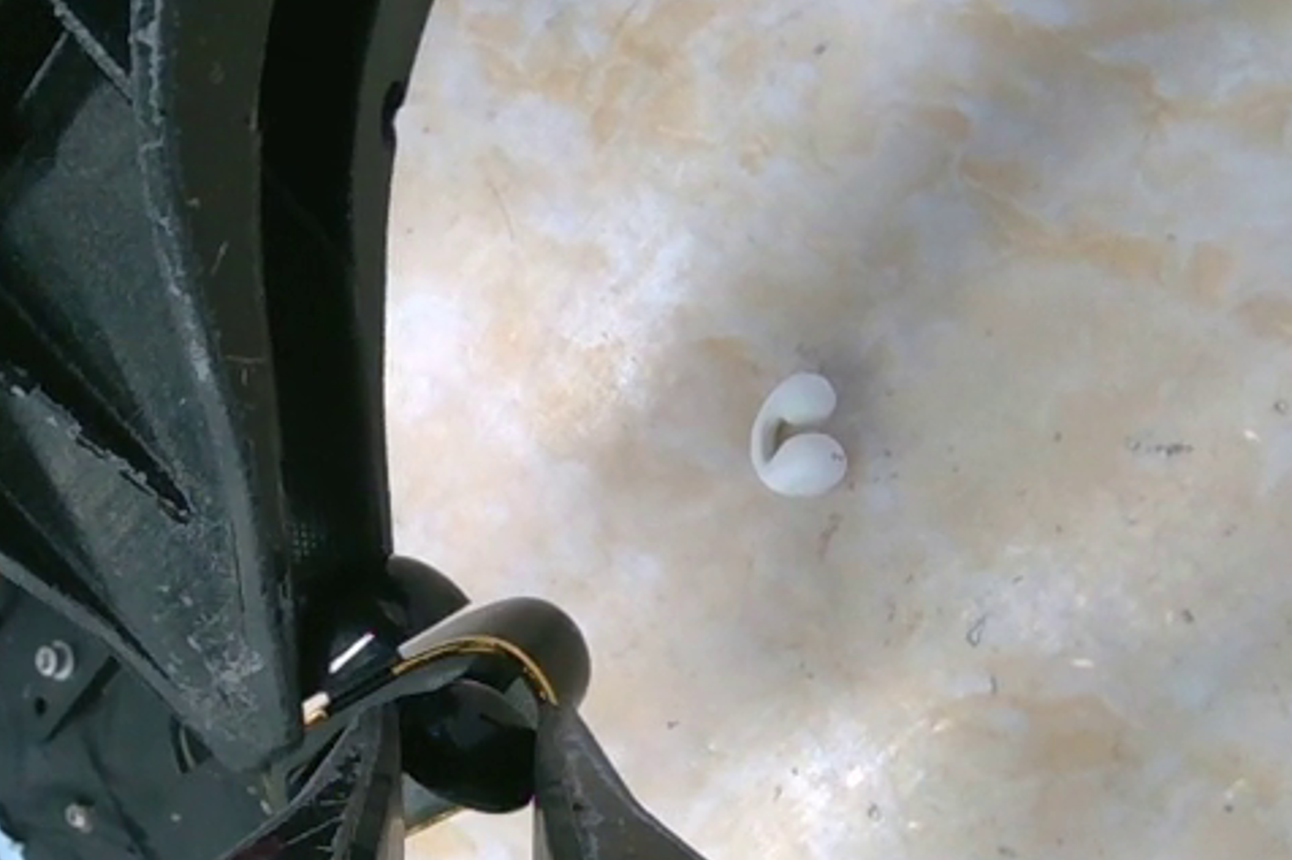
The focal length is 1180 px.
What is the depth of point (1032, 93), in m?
0.250
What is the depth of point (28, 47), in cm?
12.0
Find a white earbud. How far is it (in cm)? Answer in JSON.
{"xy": [799, 462], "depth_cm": 26.3}
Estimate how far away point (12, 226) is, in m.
0.133
